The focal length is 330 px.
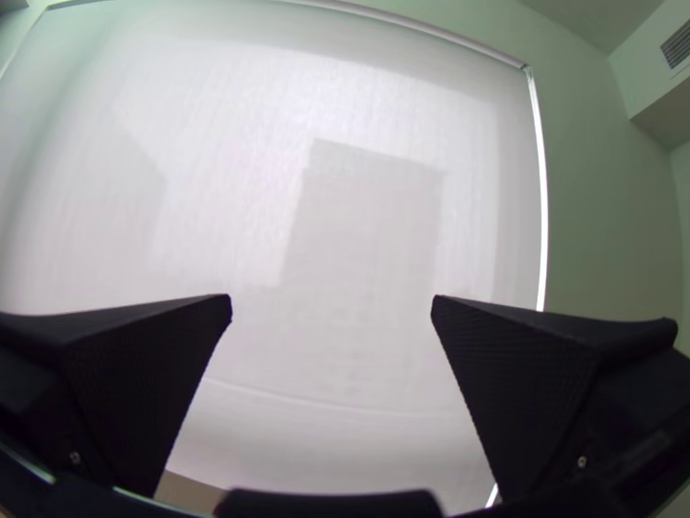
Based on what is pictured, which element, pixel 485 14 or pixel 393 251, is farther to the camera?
pixel 485 14

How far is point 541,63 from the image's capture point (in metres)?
0.789

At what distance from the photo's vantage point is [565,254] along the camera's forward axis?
71.0cm

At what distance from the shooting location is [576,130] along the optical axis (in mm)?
773

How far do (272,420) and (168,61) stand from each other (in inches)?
34.79

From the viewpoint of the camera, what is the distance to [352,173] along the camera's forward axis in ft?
2.208

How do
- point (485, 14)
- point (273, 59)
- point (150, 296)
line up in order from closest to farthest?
1. point (150, 296)
2. point (273, 59)
3. point (485, 14)

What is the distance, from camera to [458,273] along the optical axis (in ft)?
2.233

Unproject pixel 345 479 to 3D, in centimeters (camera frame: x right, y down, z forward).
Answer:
(0.6, 47.5, 59.1)

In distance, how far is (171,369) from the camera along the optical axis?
7.1 cm

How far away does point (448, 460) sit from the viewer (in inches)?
24.66

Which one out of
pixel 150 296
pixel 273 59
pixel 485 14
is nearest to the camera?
pixel 150 296

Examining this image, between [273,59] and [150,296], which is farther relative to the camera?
[273,59]

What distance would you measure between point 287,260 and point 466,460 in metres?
0.623

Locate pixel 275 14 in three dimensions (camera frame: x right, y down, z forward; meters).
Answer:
(-0.187, -0.659, 0.702)

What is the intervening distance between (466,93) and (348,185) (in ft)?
1.404

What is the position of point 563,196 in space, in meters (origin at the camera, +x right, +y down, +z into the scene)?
(0.593, -0.150, 0.734)

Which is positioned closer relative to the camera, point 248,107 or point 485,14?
point 248,107

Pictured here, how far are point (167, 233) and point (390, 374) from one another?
21.10 inches

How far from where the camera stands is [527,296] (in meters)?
0.700

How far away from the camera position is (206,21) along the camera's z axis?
0.672 metres

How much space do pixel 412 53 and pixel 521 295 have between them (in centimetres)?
67.9

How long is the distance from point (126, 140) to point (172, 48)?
29.0 centimetres
